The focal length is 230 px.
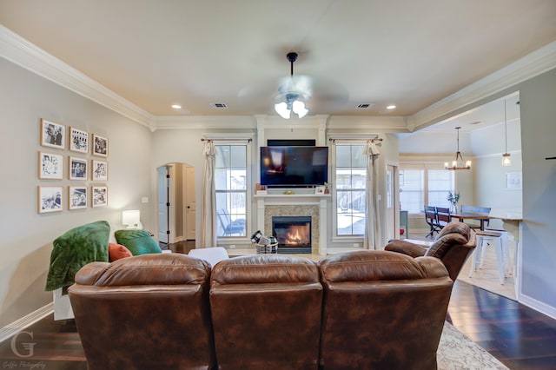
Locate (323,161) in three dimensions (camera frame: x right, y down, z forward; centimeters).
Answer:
(91, -46, 457)

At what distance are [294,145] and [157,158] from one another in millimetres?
2874

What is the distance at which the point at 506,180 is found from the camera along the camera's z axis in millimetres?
5891

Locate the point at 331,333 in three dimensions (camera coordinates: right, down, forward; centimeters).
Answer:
(30, 83, 129)

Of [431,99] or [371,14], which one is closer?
[371,14]

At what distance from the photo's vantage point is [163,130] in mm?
4824

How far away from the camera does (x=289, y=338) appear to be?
127 centimetres

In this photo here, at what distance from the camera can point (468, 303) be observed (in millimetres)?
2736

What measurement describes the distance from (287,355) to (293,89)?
2.75 m

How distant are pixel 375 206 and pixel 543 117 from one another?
2.65 meters

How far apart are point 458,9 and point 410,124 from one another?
10.6 feet

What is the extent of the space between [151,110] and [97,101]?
1.10 m

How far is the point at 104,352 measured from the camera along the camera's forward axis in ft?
4.22

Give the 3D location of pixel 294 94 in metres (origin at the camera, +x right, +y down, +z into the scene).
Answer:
(0.19, -1.10, 2.78)

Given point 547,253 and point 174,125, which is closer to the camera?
point 547,253

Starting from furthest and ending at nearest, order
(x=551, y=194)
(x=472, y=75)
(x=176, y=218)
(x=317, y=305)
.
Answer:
(x=176, y=218)
(x=472, y=75)
(x=551, y=194)
(x=317, y=305)

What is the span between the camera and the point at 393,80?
3166mm

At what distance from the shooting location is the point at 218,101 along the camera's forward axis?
3.92m

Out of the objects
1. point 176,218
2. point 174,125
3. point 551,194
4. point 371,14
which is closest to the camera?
point 371,14

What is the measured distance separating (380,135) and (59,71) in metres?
5.26

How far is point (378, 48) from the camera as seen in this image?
243 centimetres

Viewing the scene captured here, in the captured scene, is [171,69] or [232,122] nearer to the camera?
[171,69]

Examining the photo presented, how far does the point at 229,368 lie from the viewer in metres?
1.31
